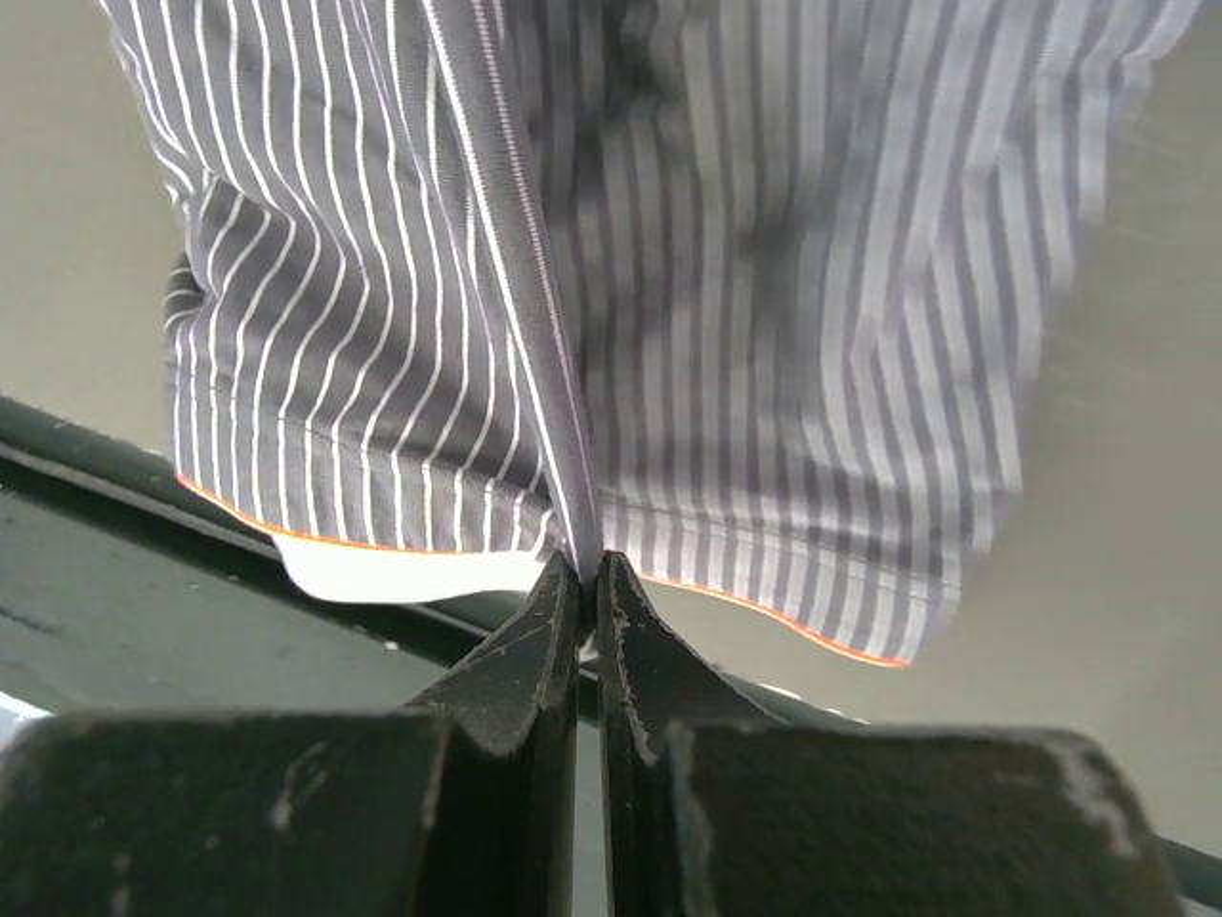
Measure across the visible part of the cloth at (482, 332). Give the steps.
Real size ≈ 18.5 cm
Edges: (167, 332), (1041, 332)
Apparent size = 1041 - 167 = 874 px
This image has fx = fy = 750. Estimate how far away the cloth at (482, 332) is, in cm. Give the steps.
Depth = focal length * real size / apparent size = 750 * 18.5 / 874 = 15.9 cm
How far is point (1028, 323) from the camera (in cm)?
14.7
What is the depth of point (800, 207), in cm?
14.3
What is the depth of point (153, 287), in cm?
19.5
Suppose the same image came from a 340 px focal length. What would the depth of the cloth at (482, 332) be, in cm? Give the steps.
Depth = focal length * real size / apparent size = 340 * 18.5 / 874 = 7.2 cm
